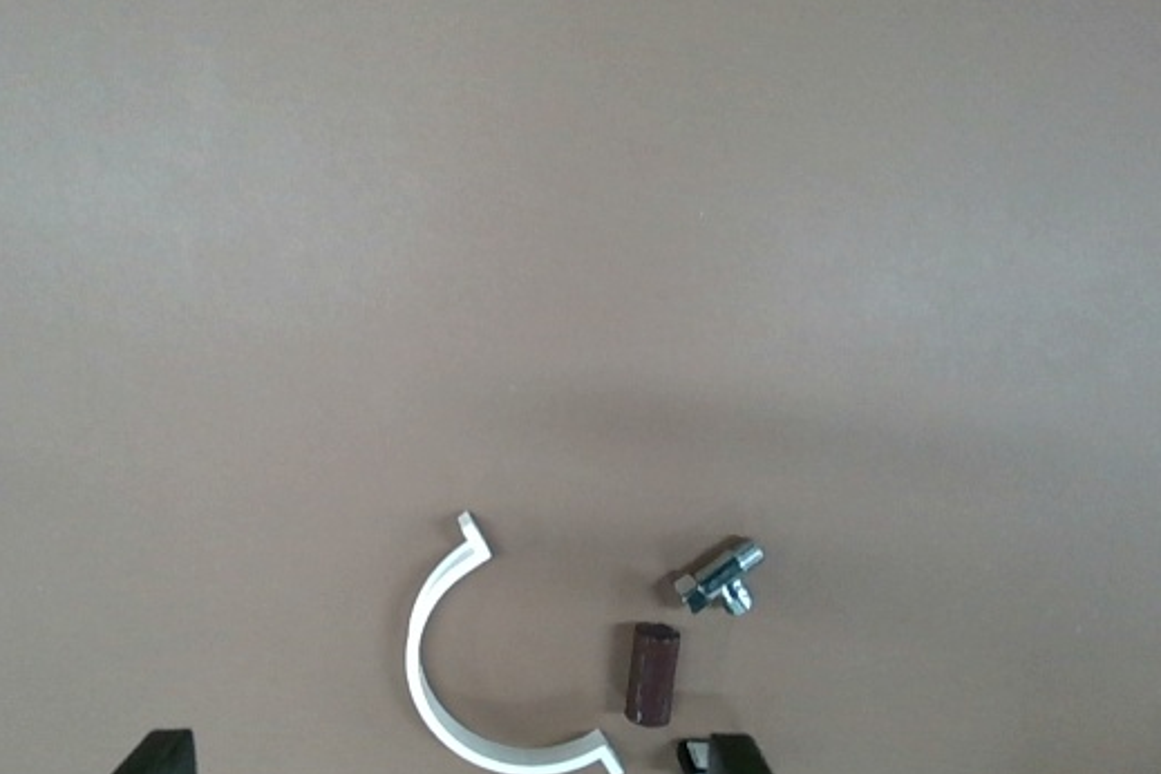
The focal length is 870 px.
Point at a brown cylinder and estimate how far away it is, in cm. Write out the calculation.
Location: (652, 672)
Endpoints: (646, 725), (657, 623)
Span in pixels = √((657 - 646)² + (725 - 623)²) = 103 px
Actual span ≈ 6.7 cm
Depth = focal length × actual span / span in pixels = 870 × 6.7 / 103 = 56.6 cm
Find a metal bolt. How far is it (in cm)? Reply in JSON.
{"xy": [719, 578], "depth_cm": 54.8}
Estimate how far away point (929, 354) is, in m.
0.550
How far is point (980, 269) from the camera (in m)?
0.543
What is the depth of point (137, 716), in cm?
55.5
